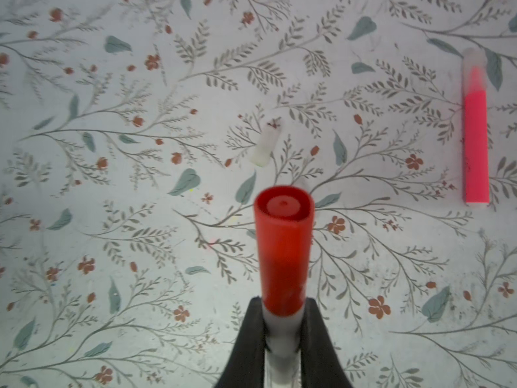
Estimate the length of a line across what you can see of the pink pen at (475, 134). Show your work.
True size ≈ 14.0 cm
Edge pixels: (473, 48), (477, 202)
Size in the image = √((477 − 473)² + (202 − 48)²) = 154 px
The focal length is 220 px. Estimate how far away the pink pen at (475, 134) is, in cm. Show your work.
Distance from the camera = focal length × true size / size in the image = 220 × 14.0 / 154 = 20.0 cm
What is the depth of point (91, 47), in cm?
23.5
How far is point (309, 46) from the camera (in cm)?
22.1
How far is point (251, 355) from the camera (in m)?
0.06
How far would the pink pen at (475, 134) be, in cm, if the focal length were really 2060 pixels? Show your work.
Distance from the camera = focal length × true size / size in the image = 2060 × 14.0 / 154 = 187.3 cm
